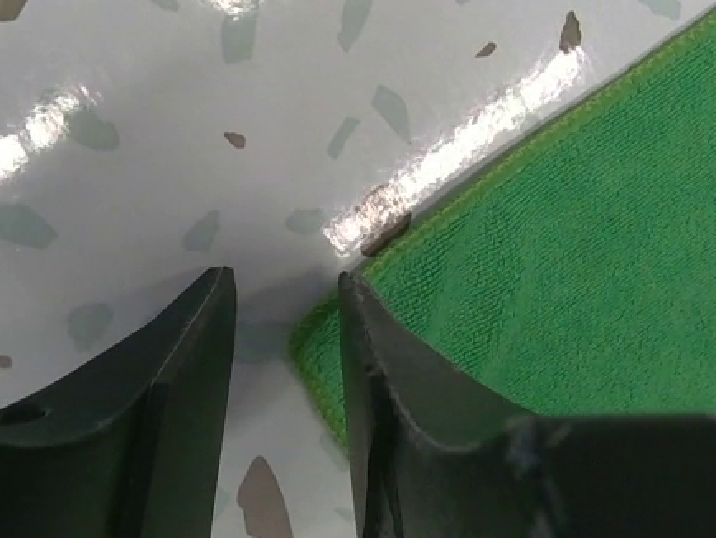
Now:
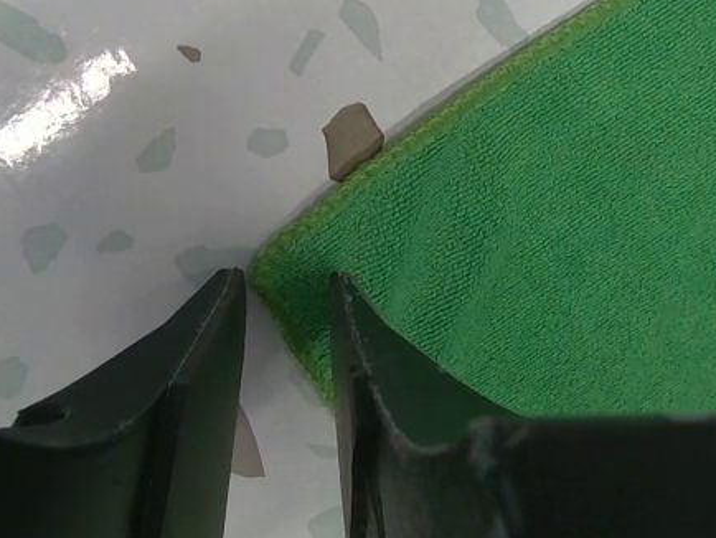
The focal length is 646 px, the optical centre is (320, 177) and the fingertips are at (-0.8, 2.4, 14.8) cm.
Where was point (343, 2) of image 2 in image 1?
[376, 92]
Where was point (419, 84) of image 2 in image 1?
[444, 168]
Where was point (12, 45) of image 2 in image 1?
[68, 132]
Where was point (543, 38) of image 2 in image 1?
[554, 124]
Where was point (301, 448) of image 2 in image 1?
[327, 511]
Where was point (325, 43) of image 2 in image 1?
[360, 129]
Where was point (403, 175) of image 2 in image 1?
[430, 250]
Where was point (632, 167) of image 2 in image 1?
[632, 238]
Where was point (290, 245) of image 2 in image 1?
[325, 319]
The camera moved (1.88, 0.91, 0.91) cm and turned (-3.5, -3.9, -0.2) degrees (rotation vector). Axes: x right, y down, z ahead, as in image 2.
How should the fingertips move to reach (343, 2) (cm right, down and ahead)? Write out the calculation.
Same point in image 1: (376, 92)
Lens distortion: small
With the camera's turn undone = (376, 92) rotated by (3.5, 3.9, 0.2) degrees = (422, 51)
Disparity in x = 422 − 343 = 79 px
Pixels from centre = 422 − 320 = 102 px
Depth = (focal length × move right − pixels from centre × move ahead) ÷ disparity = (646 × 1.88 − 102 × 0.91) ÷ 79 = (1214.48 − 92.82) ÷ 79 = 1121.66 ÷ 79 = 14.2 cm
Right of the camera = (x − centre x) × depth ÷ focal length = (343 − 320) × 14.2 ÷ 646 = 0.5 cm
Down from the camera = (y − centre y) × depth ÷ focal length = (2 − 177) × 14.2 ÷ 646 = -3.8 cm
From the fingertips = (right, down, depth) − fingertips = (0.5, -3.8, 14.2) − (-0.8, 2.4, 14.8) = (1.3, -6.2, -0.6) cm
Between the fingers? no
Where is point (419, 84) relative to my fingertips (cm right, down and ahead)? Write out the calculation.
Same point in image 1: (444, 168)
Lens distortion: small
With the camera's turn undone = (444, 168) rotated by (3.5, 3.9, 0.2) degrees = (491, 129)
Disparity in x = 491 − 419 = 72 px
Pixels from centre = 491 − 320 = 171 px
Depth = (focal length × move right − pixels from centre × move ahead) ÷ disparity = (646 × 1.88 − 171 × 0.91) ÷ 72 = (1214.48 − 155.61) ÷ 72 = 1058.87 ÷ 72 = 14.7 cm
Right of the camera = (x − centre x) × depth ÷ focal length = (419 − 320) × 14.7 ÷ 646 = 2.3 cm
Down from the camera = (y − centre y) × depth ÷ focal length = (84 − 177) × 14.7 ÷ 646 = -2.1 cm
From the fingertips = (right, down, depth) − fingertips = (2.3, -2.1, 14.7) − (-0.8, 2.4, 14.8) = (3.1, -4.5, -0.1) cm
Between the fingers? no
